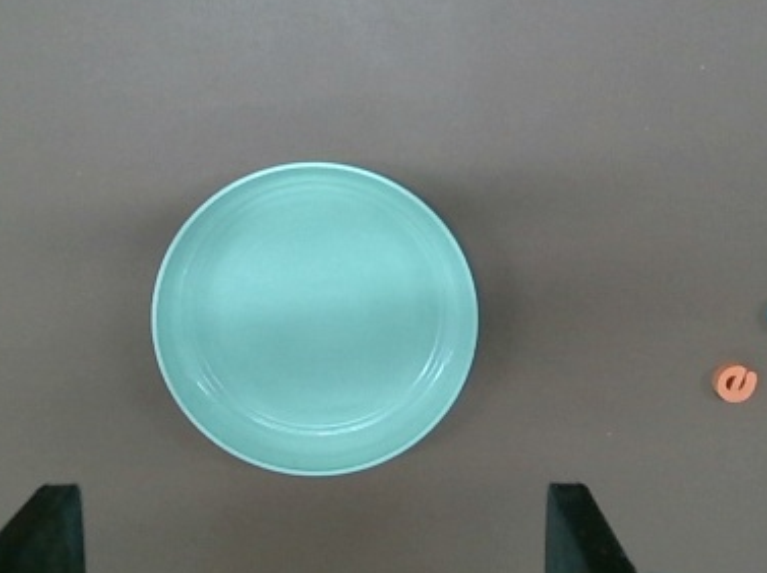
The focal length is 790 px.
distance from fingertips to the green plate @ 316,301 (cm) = 33.8
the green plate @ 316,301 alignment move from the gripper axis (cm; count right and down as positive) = [-2.2, 2.9]
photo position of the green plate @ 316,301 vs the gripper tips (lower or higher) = higher
